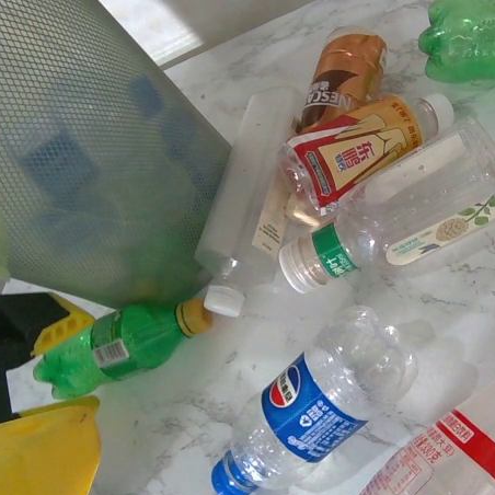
Input: Would a person facing the camera see the slim white bottle at pixel x=244, y=229 to the left of the Pepsi bottle at pixel x=356, y=369?
Output: no
Input: Relative to the gripper in the camera image, which side does the slim white bottle at pixel x=244, y=229 leave unoccupied, right or left?
Output: right
